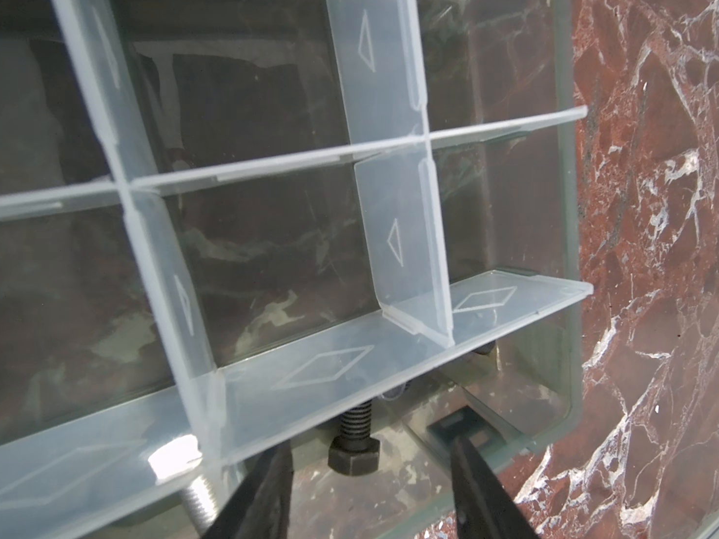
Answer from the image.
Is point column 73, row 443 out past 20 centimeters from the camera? no
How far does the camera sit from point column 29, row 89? 10.2 centimeters
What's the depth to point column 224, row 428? 9.2 centimeters
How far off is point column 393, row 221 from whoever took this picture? 12.1 centimeters
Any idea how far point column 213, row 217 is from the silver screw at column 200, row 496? 9.3 centimeters
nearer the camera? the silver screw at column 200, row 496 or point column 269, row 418 point column 269, row 418
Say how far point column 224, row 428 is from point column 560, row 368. 14.8 centimeters
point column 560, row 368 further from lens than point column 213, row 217 yes
